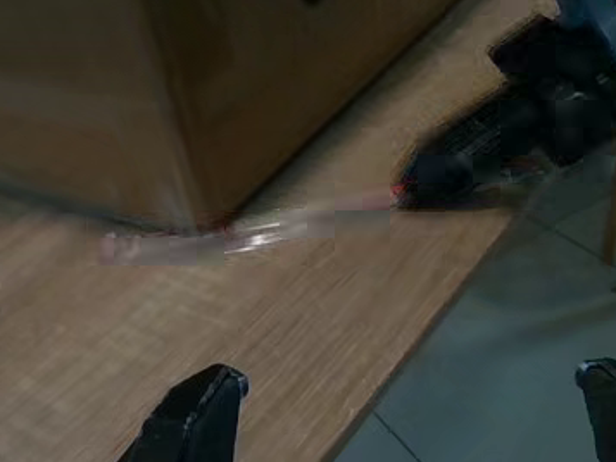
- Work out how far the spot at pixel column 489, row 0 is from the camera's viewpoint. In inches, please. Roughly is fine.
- Approx. 20 in.
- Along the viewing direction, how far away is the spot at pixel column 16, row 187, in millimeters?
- Approx. 378 mm.
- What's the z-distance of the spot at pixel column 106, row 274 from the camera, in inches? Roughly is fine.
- Approx. 12 in.
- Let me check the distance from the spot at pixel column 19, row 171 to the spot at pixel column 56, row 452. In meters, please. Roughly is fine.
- Approx. 0.19 m.
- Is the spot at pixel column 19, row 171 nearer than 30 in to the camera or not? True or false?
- True.
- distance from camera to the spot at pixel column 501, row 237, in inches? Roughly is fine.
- Approx. 11 in.
